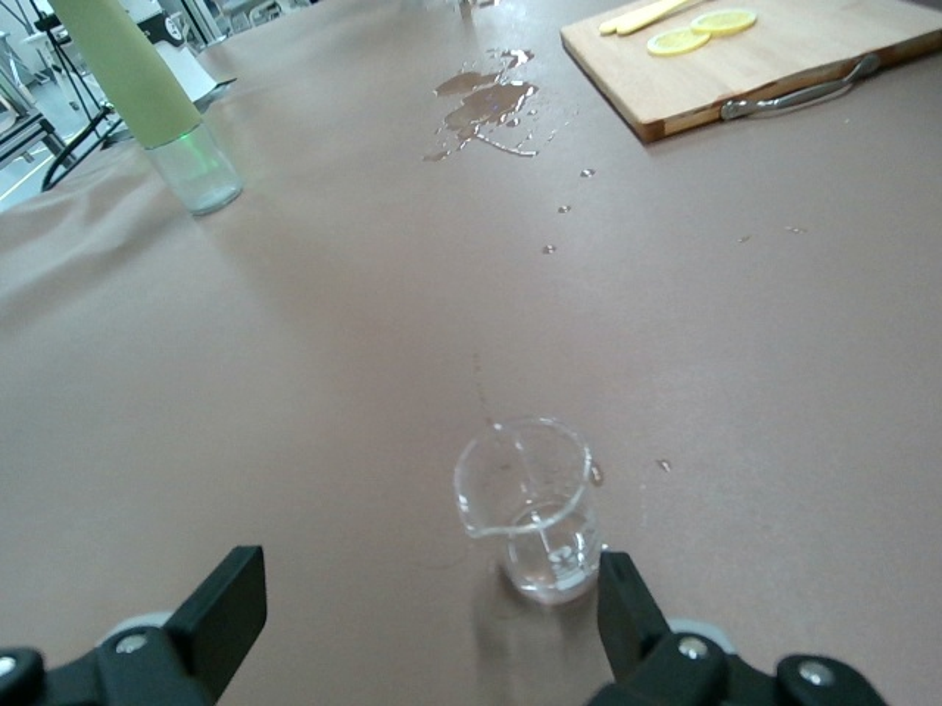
How far in front of the tool tip does the cup seen at (x=524, y=469) sit along the approach axis, ignoring sideways offset? No need to be exact.
=> approx. 10 cm
Is the cup seen at (x=524, y=469) positioned to the left or right of the gripper in this frame?
=> right
